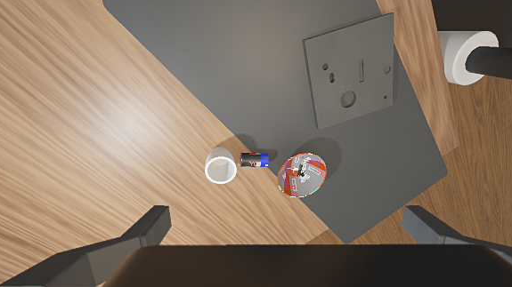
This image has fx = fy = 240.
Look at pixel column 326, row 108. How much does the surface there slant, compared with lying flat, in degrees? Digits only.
0
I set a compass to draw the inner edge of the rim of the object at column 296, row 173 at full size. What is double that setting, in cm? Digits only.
9
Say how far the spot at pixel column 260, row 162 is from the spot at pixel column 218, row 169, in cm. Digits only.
8
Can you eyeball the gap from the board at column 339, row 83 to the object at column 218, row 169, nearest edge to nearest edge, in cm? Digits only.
16
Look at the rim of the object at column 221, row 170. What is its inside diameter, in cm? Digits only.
4
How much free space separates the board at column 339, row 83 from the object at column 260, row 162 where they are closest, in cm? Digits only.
10
